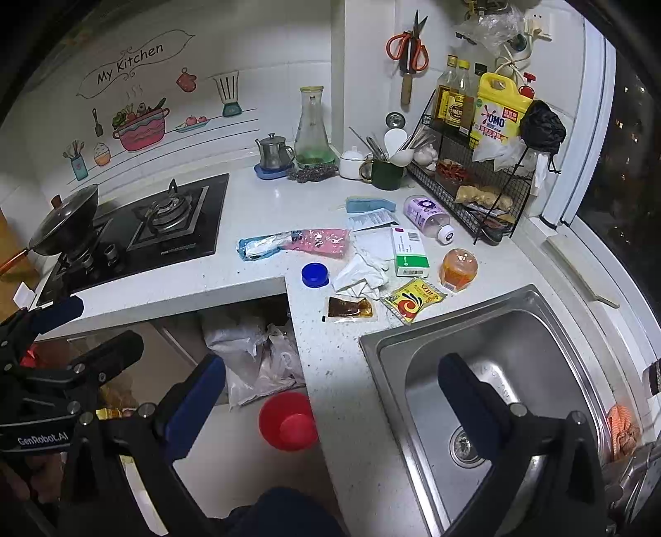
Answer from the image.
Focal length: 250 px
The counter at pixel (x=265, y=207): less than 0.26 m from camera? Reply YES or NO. NO
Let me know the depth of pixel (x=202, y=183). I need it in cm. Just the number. 66.8
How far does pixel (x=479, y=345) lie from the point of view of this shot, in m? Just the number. 0.424
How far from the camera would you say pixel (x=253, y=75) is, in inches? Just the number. 20.8
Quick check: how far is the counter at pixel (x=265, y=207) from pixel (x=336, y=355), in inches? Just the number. 16.1
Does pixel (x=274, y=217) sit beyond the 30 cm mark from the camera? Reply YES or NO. YES
